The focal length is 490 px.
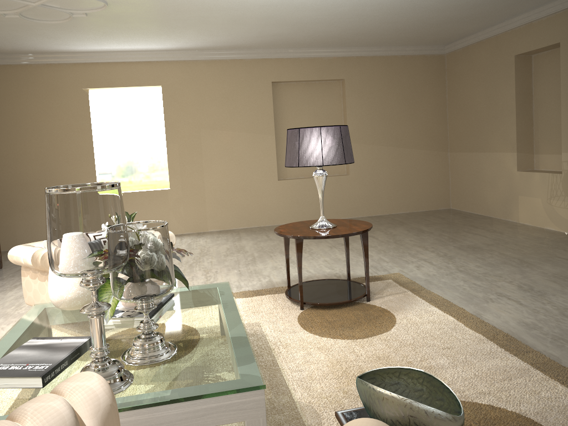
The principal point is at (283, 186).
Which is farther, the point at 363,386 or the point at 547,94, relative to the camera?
the point at 547,94

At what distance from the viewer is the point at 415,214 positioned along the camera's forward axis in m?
6.91

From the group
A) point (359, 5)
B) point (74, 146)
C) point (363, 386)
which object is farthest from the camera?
point (74, 146)

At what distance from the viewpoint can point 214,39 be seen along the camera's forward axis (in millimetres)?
5777

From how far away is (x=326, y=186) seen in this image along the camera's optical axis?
685 centimetres

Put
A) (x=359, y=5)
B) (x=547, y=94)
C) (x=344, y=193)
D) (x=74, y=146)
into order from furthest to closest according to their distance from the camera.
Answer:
(x=344, y=193) > (x=74, y=146) > (x=547, y=94) > (x=359, y=5)

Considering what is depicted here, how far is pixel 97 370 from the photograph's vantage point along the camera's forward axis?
5.32 feet

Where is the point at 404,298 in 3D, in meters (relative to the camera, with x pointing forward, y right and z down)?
(3.28, 0.80, 0.75)

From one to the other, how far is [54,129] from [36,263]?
366 cm

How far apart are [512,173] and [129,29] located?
4615mm

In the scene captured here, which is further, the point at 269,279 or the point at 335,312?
the point at 269,279

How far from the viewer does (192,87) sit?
21.0ft

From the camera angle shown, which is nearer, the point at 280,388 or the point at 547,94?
the point at 280,388

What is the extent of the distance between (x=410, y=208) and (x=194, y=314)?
11.0 ft

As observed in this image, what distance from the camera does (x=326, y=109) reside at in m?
6.92

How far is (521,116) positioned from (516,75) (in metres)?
0.48

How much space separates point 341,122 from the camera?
6.98m

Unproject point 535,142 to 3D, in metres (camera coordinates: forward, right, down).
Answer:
(5.75, 2.94, -0.51)

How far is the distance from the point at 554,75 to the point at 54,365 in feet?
18.2

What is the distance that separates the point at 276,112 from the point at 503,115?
9.46 feet

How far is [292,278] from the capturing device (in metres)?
4.01

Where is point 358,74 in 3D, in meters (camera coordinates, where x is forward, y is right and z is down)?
(6.83, 1.03, -1.56)

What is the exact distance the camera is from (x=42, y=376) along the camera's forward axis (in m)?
1.68
